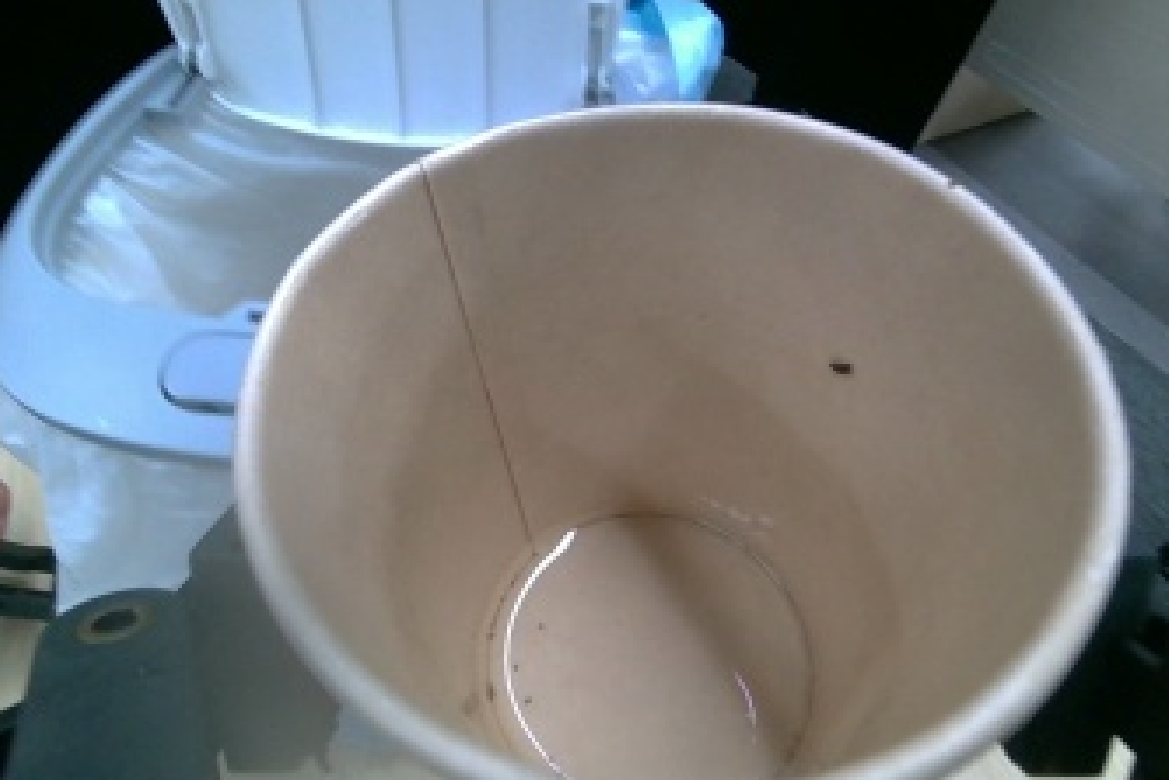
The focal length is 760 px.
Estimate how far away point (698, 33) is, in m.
0.263
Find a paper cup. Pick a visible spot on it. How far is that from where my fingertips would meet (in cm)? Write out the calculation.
Where the fingertips would meet: at (622, 456), depth ≈ 11.2 cm
Paper cup: at (684, 459), depth ≈ 15.6 cm
Forward = object depth - fingertip depth = 15.6 - 11.2 = 4.4 cm
Right of the fingertips ≈ 1.6 cm
Down from the fingertips ≈ 0.3 cm
Distance = √(forward² + right² + down²) = √(4.4² + 1.6² + 0.3²) = 4.7 cm
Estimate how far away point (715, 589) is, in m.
0.158
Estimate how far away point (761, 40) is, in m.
1.350
